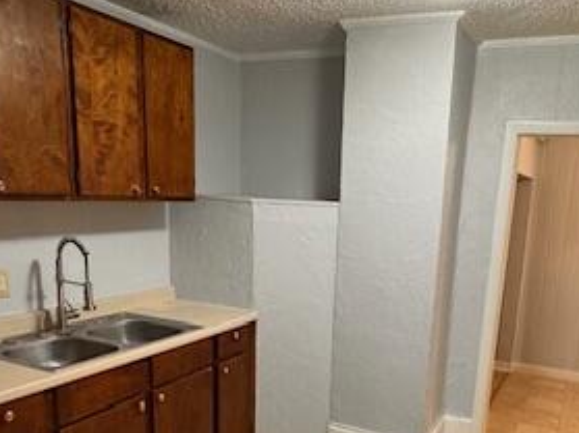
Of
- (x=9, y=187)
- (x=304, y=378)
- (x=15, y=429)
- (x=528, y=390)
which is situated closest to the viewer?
(x=15, y=429)

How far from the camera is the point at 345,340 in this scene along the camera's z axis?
2959 millimetres

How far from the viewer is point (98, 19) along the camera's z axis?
250 cm

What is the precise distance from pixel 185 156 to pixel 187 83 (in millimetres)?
350

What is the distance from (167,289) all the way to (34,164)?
118 centimetres

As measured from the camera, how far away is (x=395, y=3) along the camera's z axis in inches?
104

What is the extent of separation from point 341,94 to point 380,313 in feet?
4.61

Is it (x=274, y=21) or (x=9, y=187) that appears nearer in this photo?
(x=9, y=187)

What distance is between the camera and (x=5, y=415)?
1778mm

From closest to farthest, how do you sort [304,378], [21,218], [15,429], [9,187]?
[15,429] < [9,187] < [21,218] < [304,378]

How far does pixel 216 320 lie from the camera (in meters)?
2.81

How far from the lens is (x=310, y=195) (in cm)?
359

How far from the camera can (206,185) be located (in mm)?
3540

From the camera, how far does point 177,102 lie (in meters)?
2.89

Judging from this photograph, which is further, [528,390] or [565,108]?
[528,390]

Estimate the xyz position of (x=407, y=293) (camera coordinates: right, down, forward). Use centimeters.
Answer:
(62, 41, 277)

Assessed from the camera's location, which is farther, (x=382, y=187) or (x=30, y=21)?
(x=382, y=187)

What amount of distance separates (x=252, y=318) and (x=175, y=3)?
154 cm

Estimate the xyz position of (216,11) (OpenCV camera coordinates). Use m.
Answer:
(-0.32, -0.94, 2.93)

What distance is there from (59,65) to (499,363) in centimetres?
433

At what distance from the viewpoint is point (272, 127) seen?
3708 mm

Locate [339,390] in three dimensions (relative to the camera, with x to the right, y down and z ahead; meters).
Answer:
(0.29, 1.00, 2.98)

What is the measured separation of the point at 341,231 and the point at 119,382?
4.46 ft
